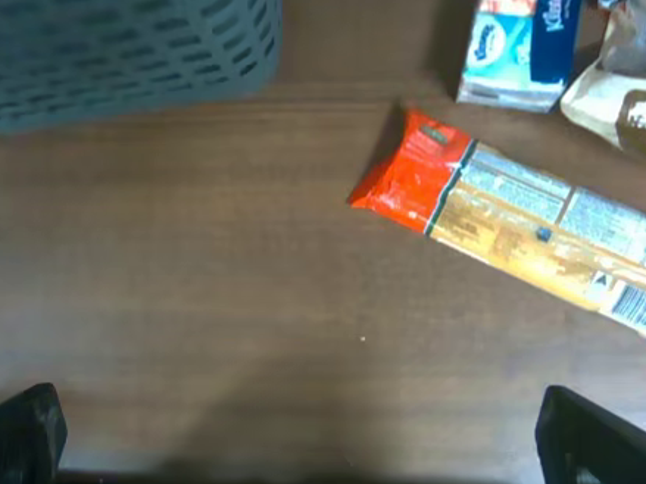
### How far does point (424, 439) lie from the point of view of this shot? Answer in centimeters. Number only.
37.5

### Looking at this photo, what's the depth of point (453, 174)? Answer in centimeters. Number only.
36.9

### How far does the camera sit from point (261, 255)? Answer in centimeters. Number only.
41.4

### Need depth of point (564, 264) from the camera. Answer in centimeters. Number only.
35.0

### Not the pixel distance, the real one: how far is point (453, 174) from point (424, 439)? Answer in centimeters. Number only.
20.6

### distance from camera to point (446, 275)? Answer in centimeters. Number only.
39.1

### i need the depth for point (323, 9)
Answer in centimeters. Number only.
44.1

